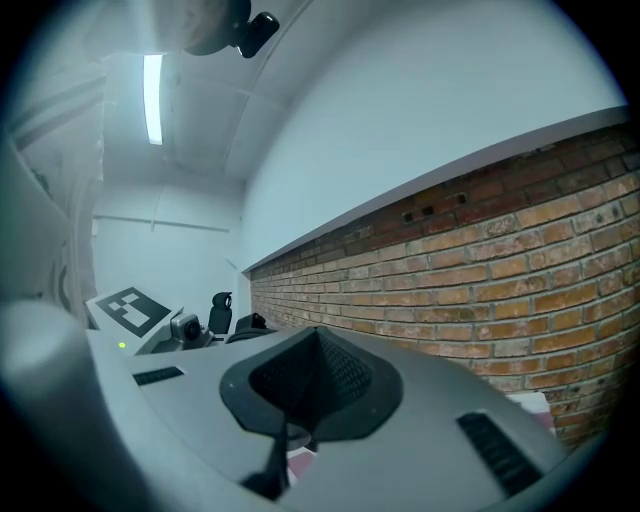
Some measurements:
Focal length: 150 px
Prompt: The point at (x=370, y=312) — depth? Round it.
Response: 60 cm.

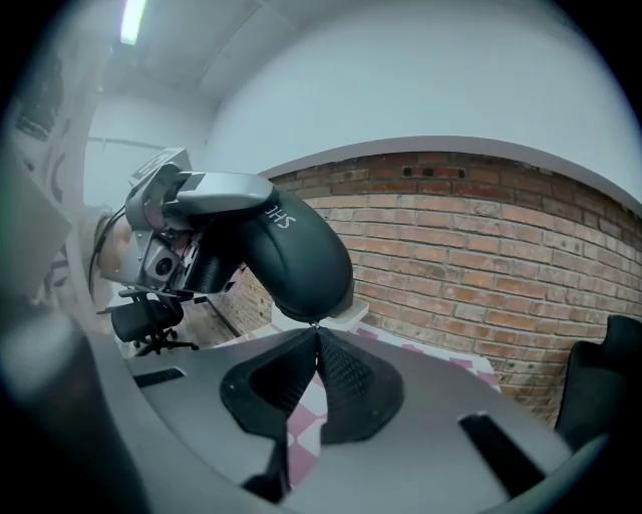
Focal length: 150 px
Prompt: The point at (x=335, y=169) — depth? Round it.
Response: 65 cm.

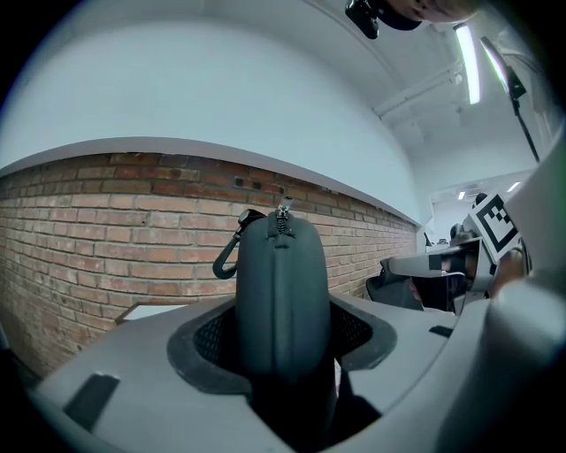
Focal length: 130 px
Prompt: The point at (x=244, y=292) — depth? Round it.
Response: 8 cm.

